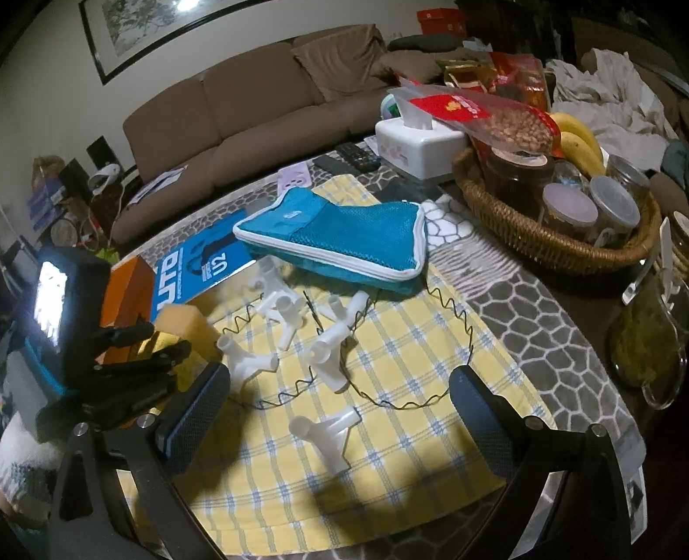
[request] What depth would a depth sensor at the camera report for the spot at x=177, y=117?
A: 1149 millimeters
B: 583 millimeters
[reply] A
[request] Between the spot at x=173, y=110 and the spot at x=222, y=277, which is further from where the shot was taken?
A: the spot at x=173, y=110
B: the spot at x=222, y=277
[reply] A
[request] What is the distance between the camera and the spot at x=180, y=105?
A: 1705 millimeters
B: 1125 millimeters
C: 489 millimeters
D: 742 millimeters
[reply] B
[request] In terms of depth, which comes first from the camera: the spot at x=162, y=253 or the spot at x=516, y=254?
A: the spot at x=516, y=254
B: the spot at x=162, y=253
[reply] A
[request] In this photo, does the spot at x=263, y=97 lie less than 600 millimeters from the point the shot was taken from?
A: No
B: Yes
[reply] A
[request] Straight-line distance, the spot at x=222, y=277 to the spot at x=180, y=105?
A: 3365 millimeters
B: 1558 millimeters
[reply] B
